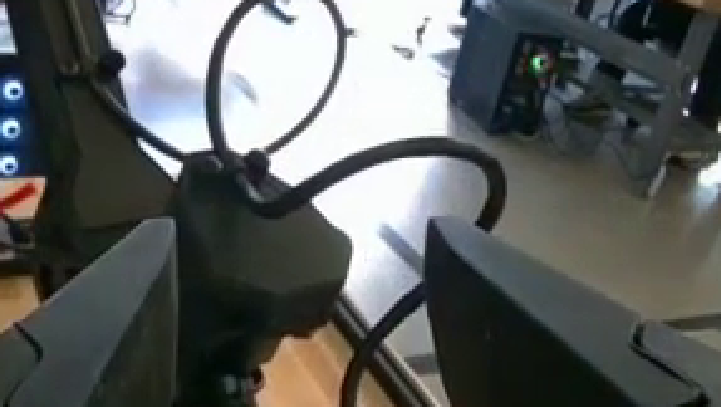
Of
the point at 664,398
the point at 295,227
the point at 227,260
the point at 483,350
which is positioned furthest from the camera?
the point at 295,227

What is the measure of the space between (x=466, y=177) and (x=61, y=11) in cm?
297.3

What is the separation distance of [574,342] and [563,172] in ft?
11.707

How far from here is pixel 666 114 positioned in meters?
3.407

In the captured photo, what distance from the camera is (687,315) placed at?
2736 millimetres

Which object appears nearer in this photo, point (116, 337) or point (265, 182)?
point (116, 337)

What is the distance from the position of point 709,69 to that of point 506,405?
11.967ft

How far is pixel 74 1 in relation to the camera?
0.401 m

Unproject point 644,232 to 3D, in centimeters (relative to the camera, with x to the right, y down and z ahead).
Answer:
(102.3, 9.5, 320.1)

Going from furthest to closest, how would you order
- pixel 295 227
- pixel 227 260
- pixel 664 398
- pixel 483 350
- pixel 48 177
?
pixel 48 177 → pixel 295 227 → pixel 227 260 → pixel 483 350 → pixel 664 398

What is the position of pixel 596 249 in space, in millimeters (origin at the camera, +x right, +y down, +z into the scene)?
(797, 150, 2992)

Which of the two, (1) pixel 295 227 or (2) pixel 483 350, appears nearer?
(2) pixel 483 350

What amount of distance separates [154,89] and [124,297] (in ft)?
11.056

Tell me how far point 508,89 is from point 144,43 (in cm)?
166.8

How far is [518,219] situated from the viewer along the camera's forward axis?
10.020 feet

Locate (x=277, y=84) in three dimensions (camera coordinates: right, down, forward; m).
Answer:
(-0.383, -0.546, 3.696)

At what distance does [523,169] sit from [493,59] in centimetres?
55.1

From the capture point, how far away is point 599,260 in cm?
292.2

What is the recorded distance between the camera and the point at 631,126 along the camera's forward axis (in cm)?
377.7

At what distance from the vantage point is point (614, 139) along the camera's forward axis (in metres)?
3.804

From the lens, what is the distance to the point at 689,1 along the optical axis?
10.320 feet

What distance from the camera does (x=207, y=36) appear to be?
4.021 meters

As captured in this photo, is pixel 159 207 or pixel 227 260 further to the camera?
pixel 159 207
